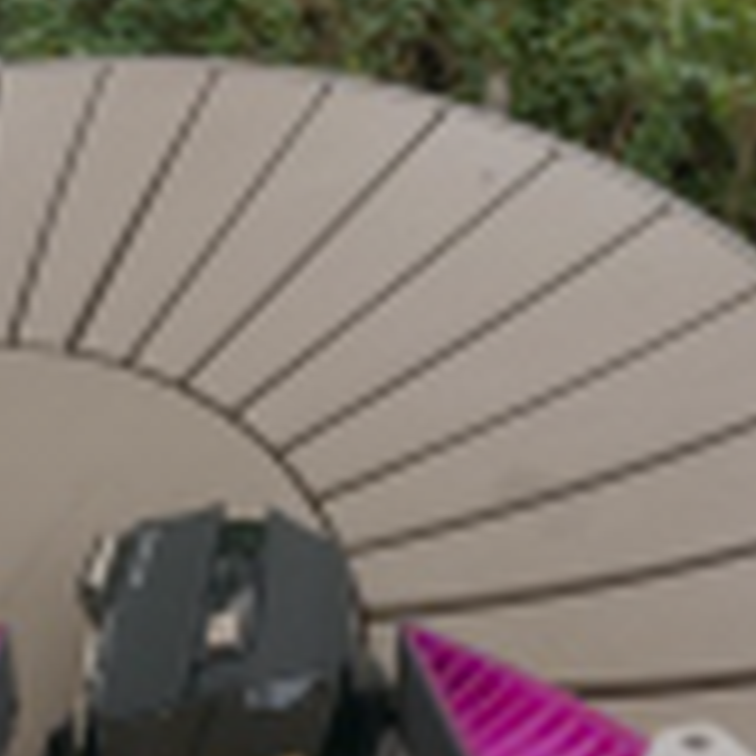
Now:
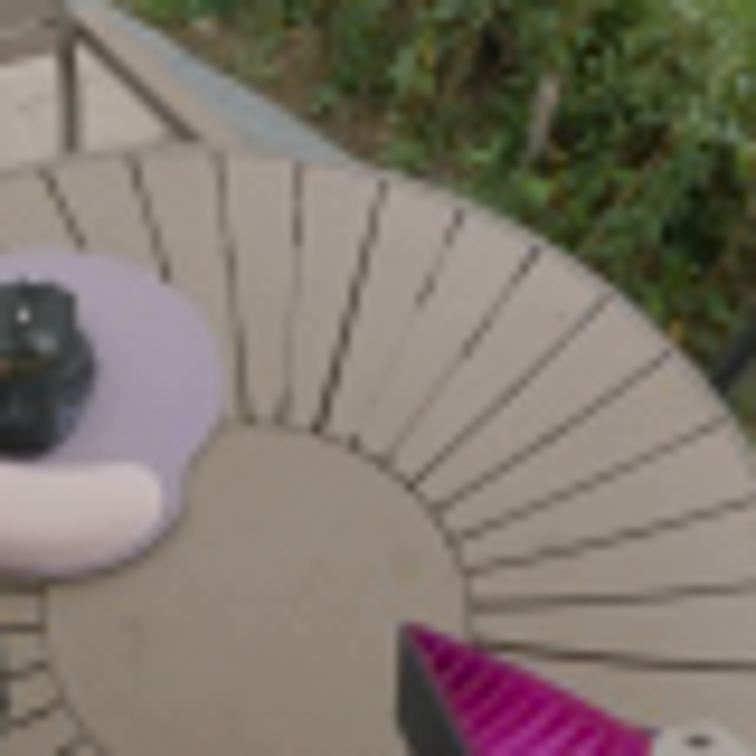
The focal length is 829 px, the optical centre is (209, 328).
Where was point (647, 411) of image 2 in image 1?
[648, 277]
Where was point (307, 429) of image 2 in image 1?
[53, 347]
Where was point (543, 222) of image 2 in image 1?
hidden
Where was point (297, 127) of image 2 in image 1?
hidden
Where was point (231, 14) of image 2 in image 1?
hidden
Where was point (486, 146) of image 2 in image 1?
hidden
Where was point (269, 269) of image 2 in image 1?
[33, 168]
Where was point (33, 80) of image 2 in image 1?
out of view
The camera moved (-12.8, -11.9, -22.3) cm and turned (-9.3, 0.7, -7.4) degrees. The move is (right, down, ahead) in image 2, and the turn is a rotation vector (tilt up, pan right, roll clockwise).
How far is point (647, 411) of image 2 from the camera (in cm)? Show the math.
Same point in image 1: (648, 277)
Lens distortion: too large to triangulate
Depth by eye ≈ 57.4 cm
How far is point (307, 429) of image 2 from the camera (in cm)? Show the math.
Same point in image 1: (53, 347)
Lens distortion: small
Corrected for the turn = (53, 347) rotated by (9.3, -0.7, 7.4) degrees = (48, 191)
Disparity in x = 48 - 307 = -259 px
Pixels from centre = 48 - 209 = -161 px
Depth = (focal length * move right - pixels from centre * move ahead) / disparity = (829 * (-12.8) - (-161) * (-22.3)) / (-259) = (-10611.2 - 3590.3) / (-259) = -14201.5 / (-259) = 54.8 cm
